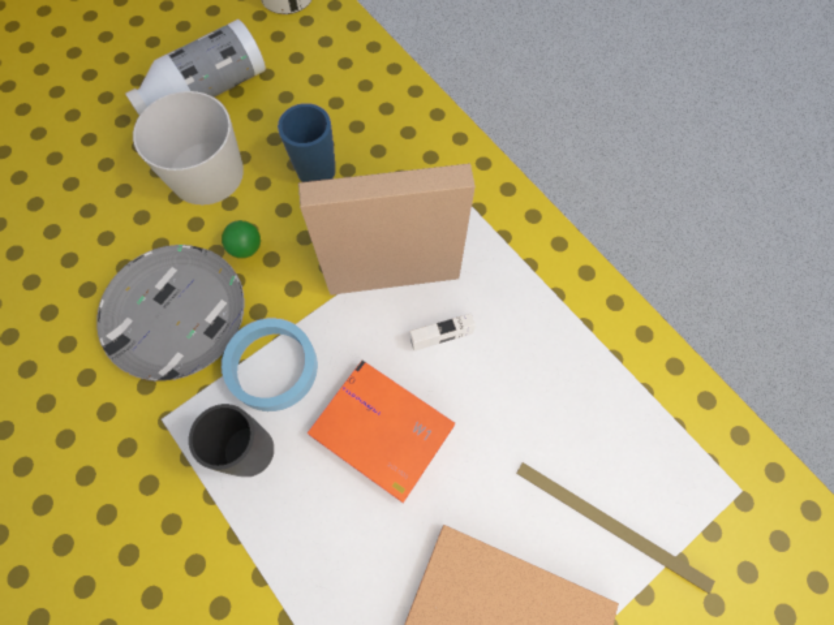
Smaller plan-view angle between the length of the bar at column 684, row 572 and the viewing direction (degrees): 58
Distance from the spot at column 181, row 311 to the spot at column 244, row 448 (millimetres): 172
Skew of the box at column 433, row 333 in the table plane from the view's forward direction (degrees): 72
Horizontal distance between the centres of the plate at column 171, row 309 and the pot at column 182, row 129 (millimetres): 184
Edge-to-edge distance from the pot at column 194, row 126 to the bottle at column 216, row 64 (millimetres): 33
